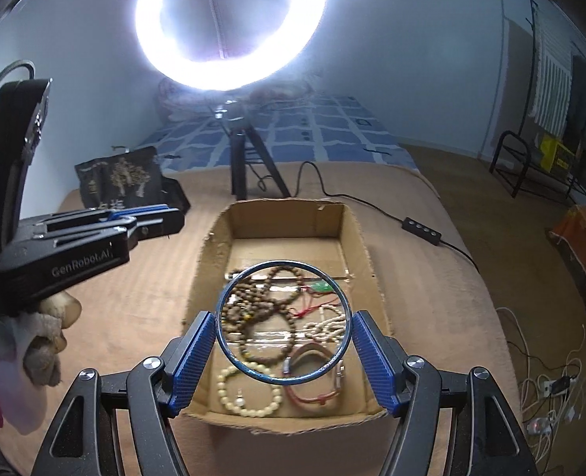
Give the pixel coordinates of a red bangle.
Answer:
[321, 400]

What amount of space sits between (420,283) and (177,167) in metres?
0.61

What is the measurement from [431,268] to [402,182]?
9.47 inches

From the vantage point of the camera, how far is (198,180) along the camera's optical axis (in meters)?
0.50

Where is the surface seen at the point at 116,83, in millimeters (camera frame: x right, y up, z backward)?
(-670, 615, -608)

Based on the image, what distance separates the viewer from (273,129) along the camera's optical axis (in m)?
0.77

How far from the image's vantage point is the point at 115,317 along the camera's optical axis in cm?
25.2

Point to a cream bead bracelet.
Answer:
(249, 395)

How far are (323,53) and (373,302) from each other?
1503 millimetres

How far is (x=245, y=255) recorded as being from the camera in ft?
1.06

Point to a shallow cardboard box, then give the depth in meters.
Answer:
[367, 264], 0.242 meters

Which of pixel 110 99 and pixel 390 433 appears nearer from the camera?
pixel 390 433

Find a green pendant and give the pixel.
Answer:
(320, 287)

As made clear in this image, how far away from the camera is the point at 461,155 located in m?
1.47

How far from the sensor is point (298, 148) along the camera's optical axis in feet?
2.08

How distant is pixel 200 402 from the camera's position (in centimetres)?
17.0

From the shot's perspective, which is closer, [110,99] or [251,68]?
[251,68]

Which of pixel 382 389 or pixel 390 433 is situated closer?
pixel 382 389

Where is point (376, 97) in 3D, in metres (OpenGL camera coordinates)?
(0.551, 0.922, -1.323)

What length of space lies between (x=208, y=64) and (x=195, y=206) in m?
0.26

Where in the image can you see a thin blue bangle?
[285, 379]

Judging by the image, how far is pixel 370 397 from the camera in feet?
0.59

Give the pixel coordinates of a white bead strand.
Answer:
(324, 327)
